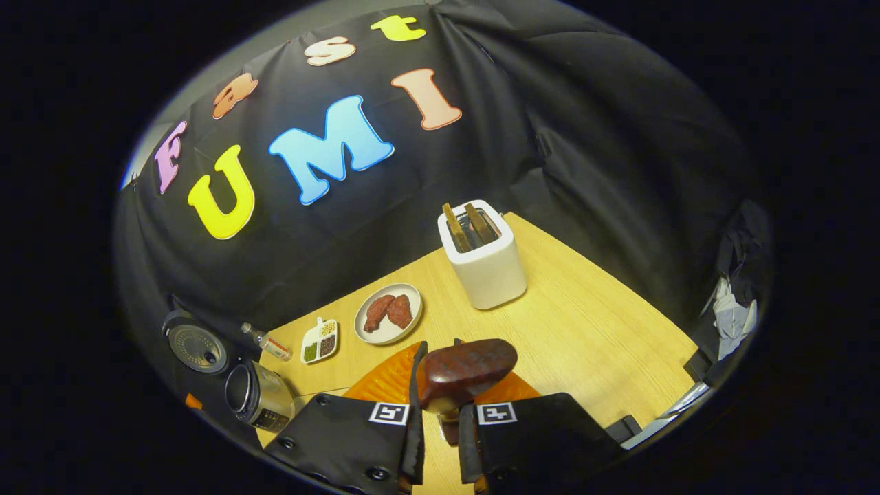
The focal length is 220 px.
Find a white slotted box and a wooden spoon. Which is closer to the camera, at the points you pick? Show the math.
White slotted box: pixel (483, 265), depth: about 36.0 cm
Wooden spoon: pixel (467, 368), depth: about 6.6 cm
Compare the depths: 6.6 < 36.0
Closer to the camera: wooden spoon
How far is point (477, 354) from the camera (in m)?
0.070
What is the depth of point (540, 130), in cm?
68.1
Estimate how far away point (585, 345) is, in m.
0.277
